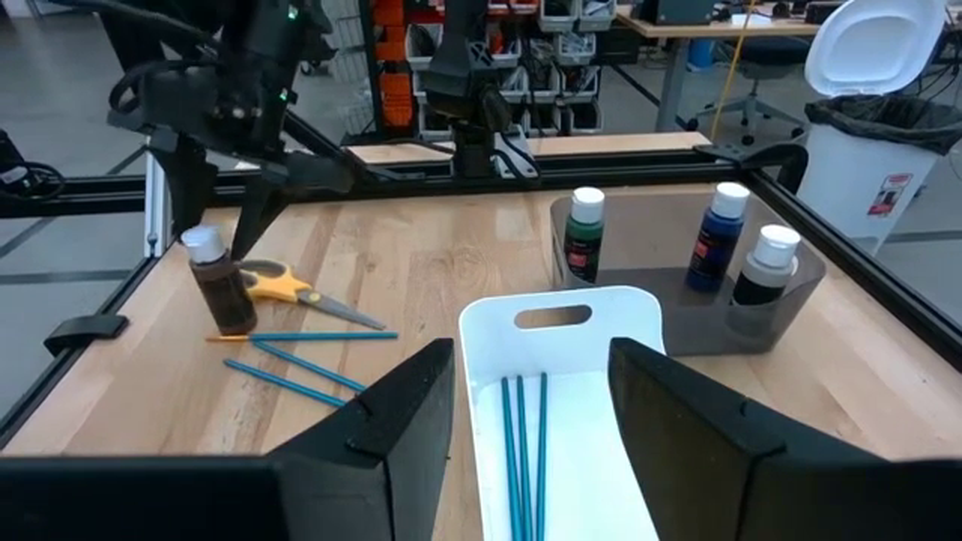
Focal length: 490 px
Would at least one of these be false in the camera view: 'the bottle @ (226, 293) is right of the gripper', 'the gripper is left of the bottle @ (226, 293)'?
yes
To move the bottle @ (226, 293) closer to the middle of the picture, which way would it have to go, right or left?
right
